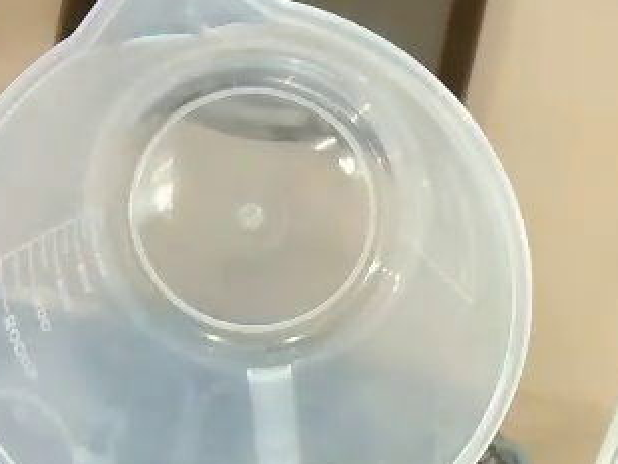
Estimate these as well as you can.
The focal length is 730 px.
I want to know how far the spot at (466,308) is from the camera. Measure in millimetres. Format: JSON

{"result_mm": 130}

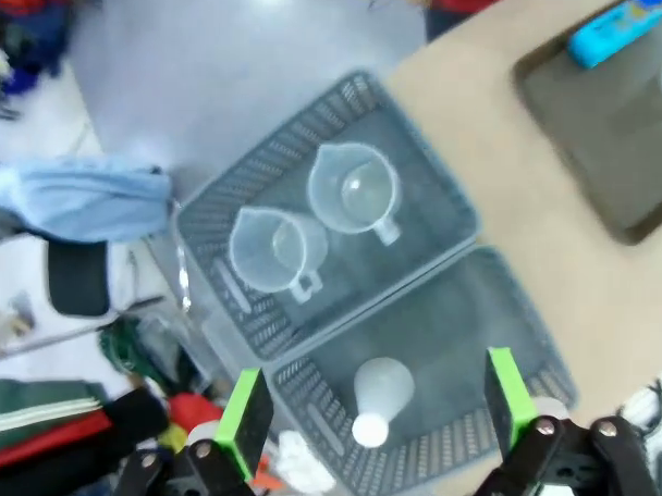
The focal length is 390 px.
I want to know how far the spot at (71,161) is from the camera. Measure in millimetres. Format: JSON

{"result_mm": 1124}

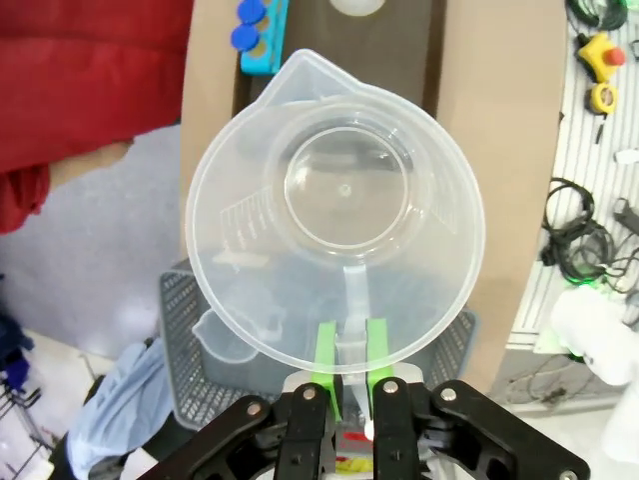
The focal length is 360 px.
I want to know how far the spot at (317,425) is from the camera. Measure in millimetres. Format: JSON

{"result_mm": 89}

